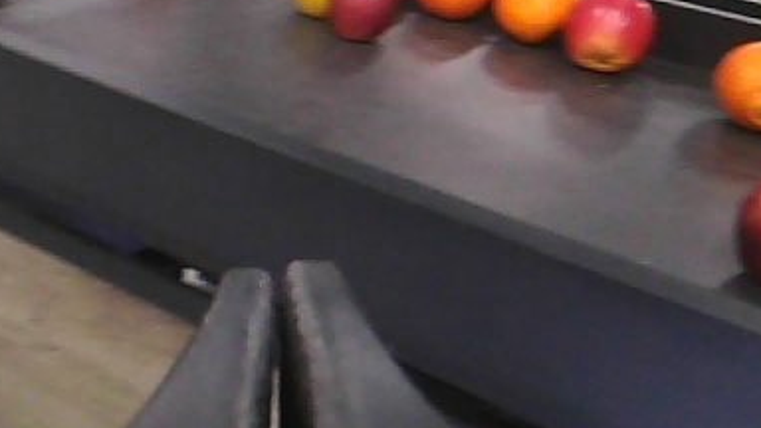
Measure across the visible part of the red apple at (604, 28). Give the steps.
Physical size ≈ 9.7 cm
Opposite edges: (565, 28), (654, 28)
Apparent size = 654 − 565 = 89 px
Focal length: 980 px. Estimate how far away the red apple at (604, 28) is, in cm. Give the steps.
Depth = focal length × physical size ÷ apparent size = 980 × 9.7 ÷ 89 = 106.8 cm
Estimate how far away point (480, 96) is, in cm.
101.4
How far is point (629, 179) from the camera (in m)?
0.862
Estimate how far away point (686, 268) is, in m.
0.721
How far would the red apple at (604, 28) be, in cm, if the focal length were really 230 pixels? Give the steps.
Depth = focal length × physical size ÷ apparent size = 230 × 9.7 ÷ 89 = 25.1 cm
